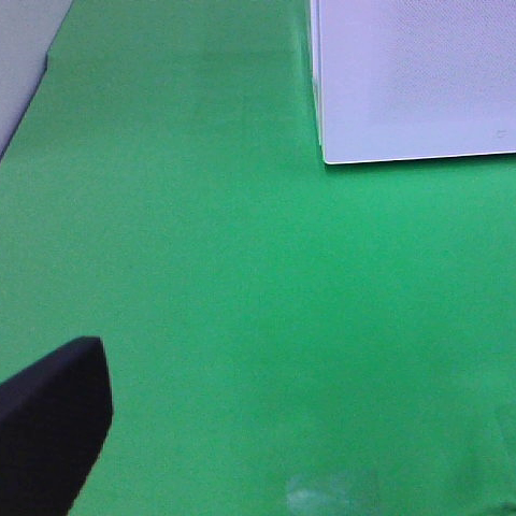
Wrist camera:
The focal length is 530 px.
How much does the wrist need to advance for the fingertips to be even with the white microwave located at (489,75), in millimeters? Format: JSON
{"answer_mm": 378}
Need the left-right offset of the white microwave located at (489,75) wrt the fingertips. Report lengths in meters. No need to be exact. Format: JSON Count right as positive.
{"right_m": 0.15}
